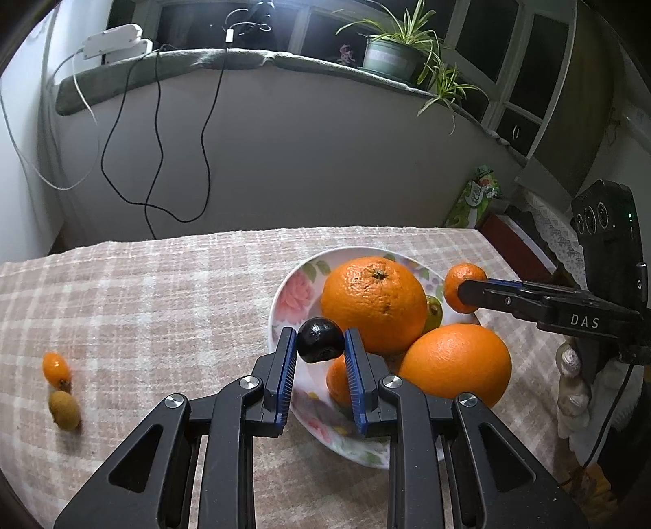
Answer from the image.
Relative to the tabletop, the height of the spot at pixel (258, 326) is 0.0 centimetres.
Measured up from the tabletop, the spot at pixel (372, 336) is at 4.5 centimetres.
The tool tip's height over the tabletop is 5.0 centimetres.
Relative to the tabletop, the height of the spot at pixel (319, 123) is 6.0 centimetres.
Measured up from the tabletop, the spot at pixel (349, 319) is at 4.7 centimetres.
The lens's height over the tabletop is 16.4 centimetres.
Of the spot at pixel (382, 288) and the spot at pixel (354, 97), the spot at pixel (354, 97) is higher.
